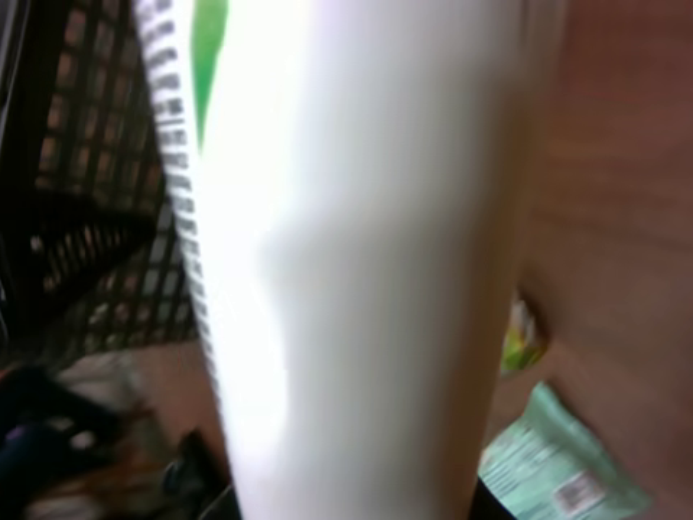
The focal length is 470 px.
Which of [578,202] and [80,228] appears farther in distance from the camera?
[578,202]

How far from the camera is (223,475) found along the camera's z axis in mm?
560

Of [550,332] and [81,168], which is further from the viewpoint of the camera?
[81,168]

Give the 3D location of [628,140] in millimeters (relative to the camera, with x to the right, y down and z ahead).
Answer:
(183, -77, 296)

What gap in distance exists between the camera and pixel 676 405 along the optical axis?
263 millimetres

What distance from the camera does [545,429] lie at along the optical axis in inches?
12.03

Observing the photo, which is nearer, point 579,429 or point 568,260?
point 579,429

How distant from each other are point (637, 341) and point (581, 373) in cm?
4.0

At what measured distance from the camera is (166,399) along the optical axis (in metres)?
0.701

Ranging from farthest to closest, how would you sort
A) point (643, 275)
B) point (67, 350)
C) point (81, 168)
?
point (67, 350)
point (81, 168)
point (643, 275)

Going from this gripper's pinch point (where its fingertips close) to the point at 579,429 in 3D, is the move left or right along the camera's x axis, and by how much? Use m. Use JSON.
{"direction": "right", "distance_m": 0.147}

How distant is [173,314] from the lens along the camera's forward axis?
0.529 m

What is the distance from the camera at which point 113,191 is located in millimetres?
439

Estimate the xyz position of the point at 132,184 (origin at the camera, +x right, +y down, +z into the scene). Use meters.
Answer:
(-0.204, -0.072, 0.450)

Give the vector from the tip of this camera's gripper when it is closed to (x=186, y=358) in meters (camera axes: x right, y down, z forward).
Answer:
(-0.229, 0.106, 0.576)

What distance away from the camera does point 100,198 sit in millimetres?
432

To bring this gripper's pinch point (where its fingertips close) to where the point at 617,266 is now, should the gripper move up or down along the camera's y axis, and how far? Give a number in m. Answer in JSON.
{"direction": "up", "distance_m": 0.030}

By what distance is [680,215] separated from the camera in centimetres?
27.1

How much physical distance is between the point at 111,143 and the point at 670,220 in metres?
0.441

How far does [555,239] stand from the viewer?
0.323 m

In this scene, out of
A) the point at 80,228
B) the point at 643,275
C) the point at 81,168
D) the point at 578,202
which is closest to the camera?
the point at 80,228

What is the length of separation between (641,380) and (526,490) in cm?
10.0

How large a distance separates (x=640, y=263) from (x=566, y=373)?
0.278 ft

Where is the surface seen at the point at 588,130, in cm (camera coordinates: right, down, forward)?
(16.6, -8.9, 31.5)

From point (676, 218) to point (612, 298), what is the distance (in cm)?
6.0

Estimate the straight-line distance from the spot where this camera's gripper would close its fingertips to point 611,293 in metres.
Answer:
0.260

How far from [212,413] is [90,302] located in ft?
0.742
